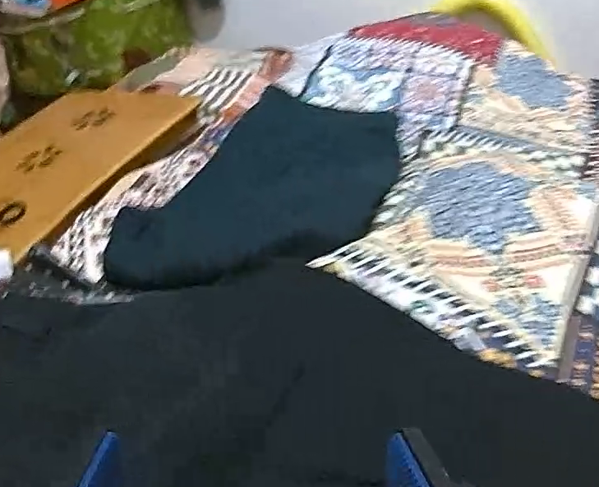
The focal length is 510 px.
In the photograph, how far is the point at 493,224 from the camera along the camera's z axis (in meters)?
0.39

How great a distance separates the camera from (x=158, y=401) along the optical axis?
232 mm

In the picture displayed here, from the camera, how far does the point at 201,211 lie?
493 mm

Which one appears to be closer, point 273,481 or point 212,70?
point 273,481

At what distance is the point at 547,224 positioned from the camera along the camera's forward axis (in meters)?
0.38

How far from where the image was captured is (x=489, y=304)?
320 mm

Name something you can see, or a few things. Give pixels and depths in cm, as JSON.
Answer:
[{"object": "green bag", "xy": [94, 32], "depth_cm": 135.8}, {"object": "wooden board", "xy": [52, 173], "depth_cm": 68.2}, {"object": "patchwork bedspread", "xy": [512, 197], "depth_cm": 40.3}, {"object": "folded dark teal garment", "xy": [265, 197], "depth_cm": 49.5}]

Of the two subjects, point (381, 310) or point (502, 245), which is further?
point (502, 245)

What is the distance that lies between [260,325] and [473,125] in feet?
1.49

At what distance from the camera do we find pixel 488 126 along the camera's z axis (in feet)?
1.96

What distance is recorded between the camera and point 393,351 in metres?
0.25

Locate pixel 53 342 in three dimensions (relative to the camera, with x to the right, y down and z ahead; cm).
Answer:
(-17.7, 6.8, 33.2)

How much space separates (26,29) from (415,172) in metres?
1.51

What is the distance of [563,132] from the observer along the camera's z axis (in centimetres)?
56.9

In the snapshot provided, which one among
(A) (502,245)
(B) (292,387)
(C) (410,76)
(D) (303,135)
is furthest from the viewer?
(C) (410,76)

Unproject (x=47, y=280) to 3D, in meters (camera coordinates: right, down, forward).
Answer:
(-0.241, 0.030, 0.444)

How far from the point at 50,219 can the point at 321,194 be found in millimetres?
356

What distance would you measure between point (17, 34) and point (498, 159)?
1.63 meters
